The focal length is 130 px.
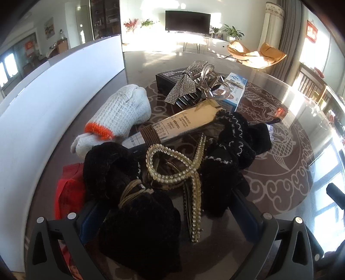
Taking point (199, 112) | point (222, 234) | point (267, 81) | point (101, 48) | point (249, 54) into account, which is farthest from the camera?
point (249, 54)

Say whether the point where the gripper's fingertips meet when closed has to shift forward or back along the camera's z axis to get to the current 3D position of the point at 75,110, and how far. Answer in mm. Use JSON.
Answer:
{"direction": "forward", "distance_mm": 44}

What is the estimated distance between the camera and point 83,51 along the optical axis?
0.137m

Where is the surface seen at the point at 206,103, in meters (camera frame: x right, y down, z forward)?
(0.040, -0.051, 0.132)

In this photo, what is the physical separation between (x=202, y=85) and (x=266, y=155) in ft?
0.425

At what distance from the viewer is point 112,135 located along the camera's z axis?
0.120 m

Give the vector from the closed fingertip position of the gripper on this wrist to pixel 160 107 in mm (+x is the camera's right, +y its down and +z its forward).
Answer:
(-12, -102, 68)

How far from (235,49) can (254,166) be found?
209.5 centimetres

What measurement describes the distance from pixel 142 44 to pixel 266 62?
248.4 cm

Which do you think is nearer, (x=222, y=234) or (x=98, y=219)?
(x=98, y=219)

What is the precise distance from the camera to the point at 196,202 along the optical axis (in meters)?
0.089

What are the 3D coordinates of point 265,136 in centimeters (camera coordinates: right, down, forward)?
(8.9, -1.3, 10.0)

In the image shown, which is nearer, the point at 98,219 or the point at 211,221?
the point at 98,219

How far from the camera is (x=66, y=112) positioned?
0.154 m

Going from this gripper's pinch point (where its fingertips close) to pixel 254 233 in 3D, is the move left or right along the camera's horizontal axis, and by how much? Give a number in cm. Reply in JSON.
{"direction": "right", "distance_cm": 5.1}

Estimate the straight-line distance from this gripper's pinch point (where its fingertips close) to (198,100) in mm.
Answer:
100

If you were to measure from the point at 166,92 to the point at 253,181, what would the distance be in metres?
0.181

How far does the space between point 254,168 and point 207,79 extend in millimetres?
122

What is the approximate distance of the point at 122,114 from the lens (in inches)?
5.00

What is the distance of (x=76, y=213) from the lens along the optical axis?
6.5 centimetres

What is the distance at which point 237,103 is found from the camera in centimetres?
16.0

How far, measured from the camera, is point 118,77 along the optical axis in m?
0.266

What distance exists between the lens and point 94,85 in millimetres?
206

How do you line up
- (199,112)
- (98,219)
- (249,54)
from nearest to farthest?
(98,219) → (199,112) → (249,54)

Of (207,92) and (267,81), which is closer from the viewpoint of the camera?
(207,92)

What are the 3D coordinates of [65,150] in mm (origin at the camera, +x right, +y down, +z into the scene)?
(-140, 0, 141)

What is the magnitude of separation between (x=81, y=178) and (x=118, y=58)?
29.9 cm
